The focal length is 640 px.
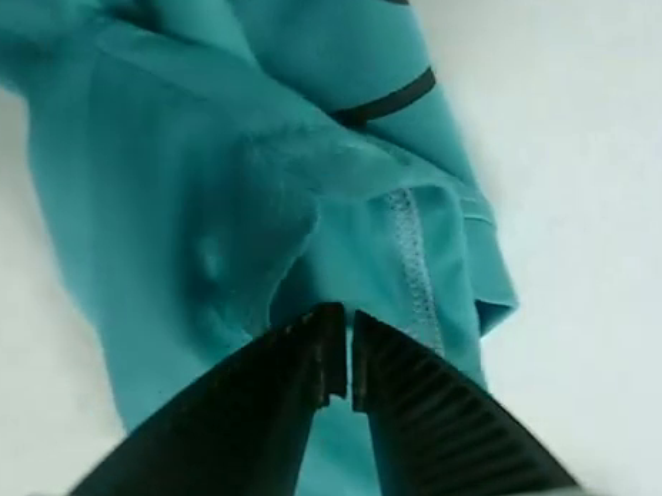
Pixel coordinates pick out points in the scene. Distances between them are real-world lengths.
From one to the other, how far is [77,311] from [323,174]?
0.238ft

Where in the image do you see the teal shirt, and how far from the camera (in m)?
(196, 177), 0.134 m

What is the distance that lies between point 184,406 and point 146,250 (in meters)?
0.046

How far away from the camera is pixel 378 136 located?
145 mm

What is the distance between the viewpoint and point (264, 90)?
132 millimetres

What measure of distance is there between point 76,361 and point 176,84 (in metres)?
0.079

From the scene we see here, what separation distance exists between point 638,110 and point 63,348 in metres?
0.160

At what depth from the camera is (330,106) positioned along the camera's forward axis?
0.142 meters

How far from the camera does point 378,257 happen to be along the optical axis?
148 mm

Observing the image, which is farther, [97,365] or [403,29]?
[97,365]

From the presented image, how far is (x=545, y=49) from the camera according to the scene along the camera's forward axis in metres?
0.158

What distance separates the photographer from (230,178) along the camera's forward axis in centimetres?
13.5

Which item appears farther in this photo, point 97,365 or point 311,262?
point 97,365

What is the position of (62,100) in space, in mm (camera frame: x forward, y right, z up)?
(129, -52, 29)

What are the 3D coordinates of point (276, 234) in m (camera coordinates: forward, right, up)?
(0.136, -0.011, 0.003)

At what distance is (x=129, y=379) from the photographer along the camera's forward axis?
0.493 ft

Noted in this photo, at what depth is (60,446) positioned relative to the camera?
0.572 ft

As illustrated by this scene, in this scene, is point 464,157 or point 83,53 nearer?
point 83,53
